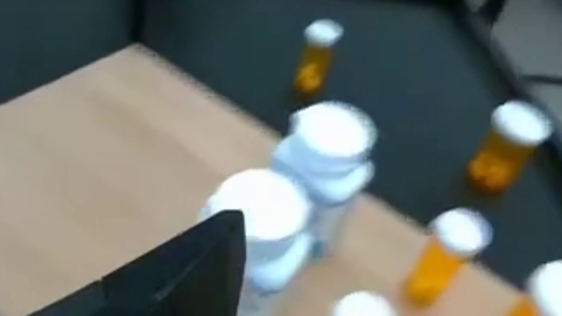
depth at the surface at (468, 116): 549 mm
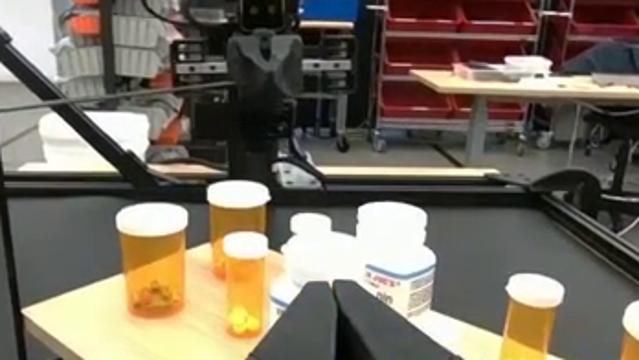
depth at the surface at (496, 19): 4687 mm
